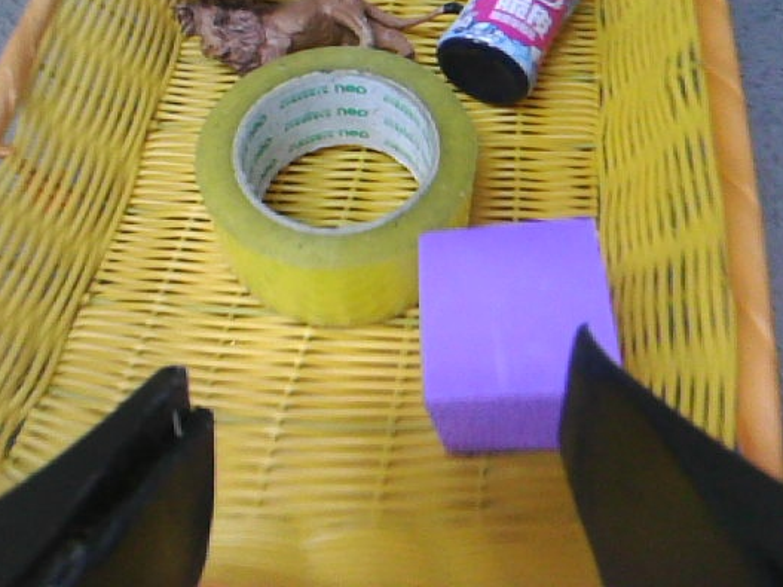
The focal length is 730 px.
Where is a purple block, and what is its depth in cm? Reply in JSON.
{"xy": [516, 329], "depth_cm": 22.1}
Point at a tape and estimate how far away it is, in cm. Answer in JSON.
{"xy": [339, 183], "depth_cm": 33.9}
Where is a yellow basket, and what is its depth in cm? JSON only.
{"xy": [45, 262], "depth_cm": 29.6}
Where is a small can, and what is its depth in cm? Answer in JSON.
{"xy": [520, 8], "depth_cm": 32.8}
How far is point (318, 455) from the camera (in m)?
0.268
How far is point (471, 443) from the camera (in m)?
0.241
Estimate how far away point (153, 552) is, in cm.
9.3
